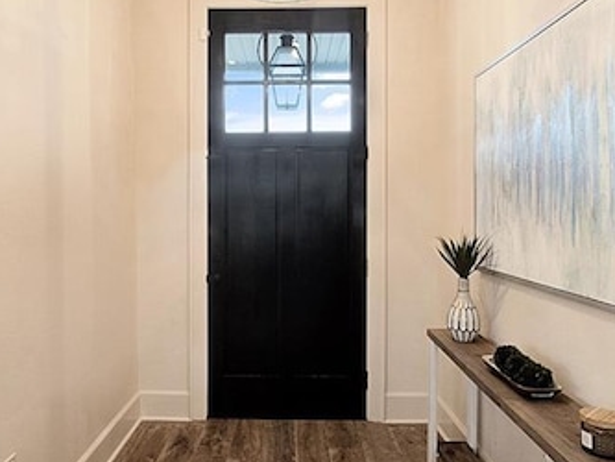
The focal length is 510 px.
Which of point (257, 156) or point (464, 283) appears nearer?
point (464, 283)

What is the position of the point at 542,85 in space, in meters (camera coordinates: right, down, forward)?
(0.84, -0.53, 1.89)

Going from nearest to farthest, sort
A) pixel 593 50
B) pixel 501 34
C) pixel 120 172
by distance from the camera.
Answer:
pixel 593 50 < pixel 501 34 < pixel 120 172

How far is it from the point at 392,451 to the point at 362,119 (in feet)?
6.51

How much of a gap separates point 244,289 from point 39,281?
1520 millimetres

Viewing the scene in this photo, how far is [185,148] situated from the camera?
3.23m

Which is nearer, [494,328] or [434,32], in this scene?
[494,328]

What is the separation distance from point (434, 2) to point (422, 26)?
0.17 metres

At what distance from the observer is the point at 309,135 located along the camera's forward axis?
3.25m

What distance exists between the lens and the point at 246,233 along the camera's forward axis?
10.7 feet

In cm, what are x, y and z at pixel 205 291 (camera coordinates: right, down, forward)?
(-67, 38, 327)

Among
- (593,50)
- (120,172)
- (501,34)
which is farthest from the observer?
(120,172)

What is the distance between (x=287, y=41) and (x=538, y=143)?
6.16ft

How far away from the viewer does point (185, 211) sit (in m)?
3.25

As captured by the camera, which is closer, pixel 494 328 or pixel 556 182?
pixel 556 182

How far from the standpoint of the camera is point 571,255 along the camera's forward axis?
1.71 meters

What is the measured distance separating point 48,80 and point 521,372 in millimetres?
2113

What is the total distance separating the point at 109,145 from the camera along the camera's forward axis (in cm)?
273

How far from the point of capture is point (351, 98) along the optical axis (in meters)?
3.27

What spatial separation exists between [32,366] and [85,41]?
154 centimetres

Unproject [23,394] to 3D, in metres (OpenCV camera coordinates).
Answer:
(-1.04, 0.59, 1.81)

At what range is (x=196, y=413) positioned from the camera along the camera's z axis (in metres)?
3.28

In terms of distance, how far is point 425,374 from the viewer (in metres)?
3.33
